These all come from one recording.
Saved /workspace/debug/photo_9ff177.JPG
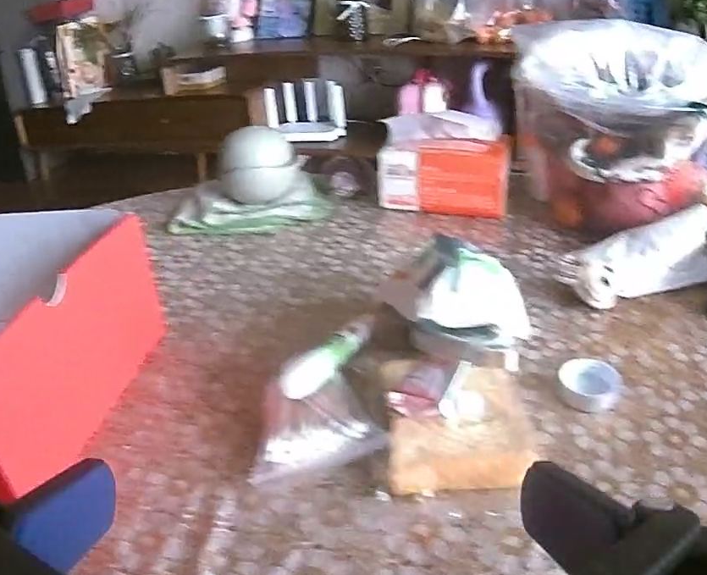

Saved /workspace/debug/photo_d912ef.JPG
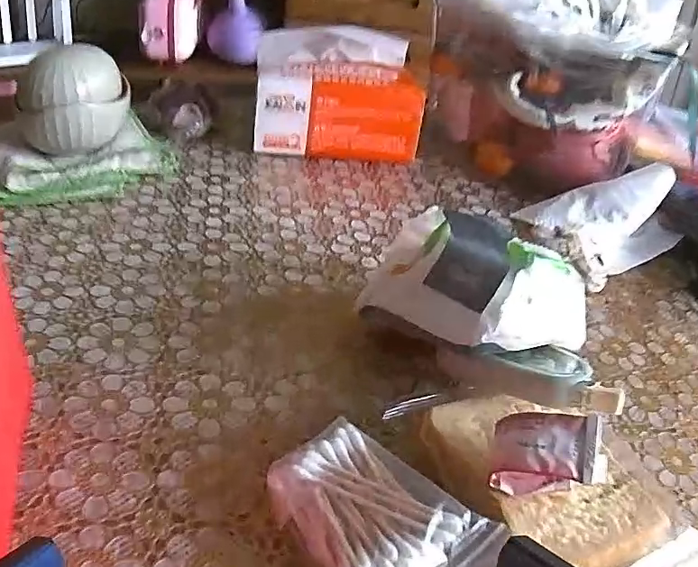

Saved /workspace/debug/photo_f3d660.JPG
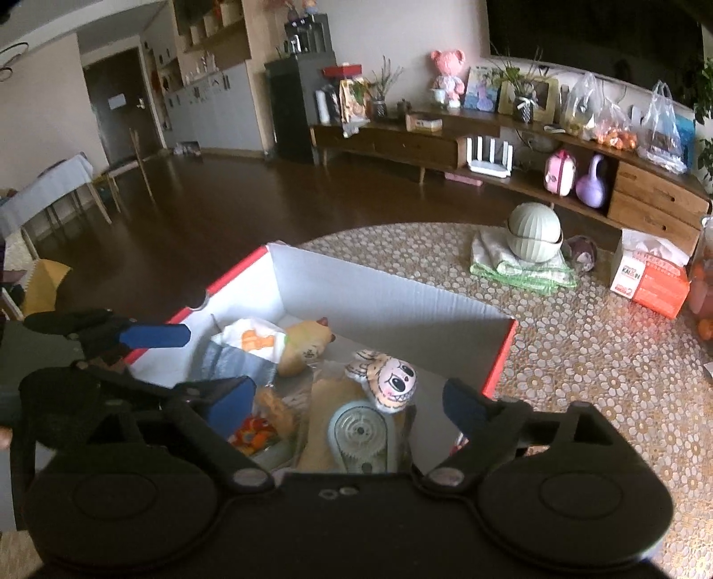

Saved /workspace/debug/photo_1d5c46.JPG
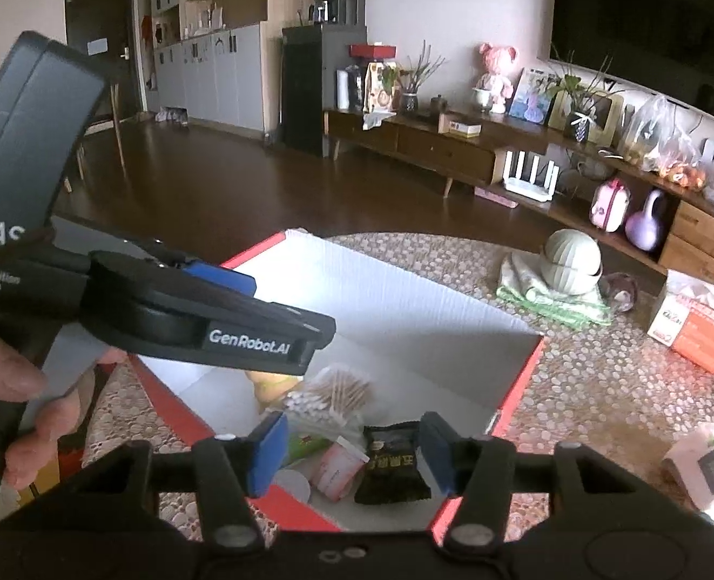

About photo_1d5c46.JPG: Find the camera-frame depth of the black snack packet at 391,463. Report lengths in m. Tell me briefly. Estimated at 0.28 m.
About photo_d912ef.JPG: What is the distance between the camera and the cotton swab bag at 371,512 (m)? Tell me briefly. Approximately 0.25 m.
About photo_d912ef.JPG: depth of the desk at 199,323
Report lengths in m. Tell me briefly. Roughly 0.37 m from the viewpoint.
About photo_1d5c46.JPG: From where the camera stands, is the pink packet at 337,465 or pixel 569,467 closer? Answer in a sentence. Pixel 569,467 is closer.
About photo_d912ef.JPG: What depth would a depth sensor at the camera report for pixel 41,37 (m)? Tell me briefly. About 1.69 m from the camera.
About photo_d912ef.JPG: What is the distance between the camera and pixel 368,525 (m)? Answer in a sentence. The camera is 0.25 m from pixel 368,525.
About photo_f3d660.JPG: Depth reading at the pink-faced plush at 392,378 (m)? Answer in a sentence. Its depth is about 0.23 m.
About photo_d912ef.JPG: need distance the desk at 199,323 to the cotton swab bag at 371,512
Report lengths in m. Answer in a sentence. My estimate is 0.16 m.
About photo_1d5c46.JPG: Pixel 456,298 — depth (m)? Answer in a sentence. It's roughly 0.34 m from the lens.
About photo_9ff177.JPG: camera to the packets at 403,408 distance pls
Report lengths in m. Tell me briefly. Around 0.36 m.
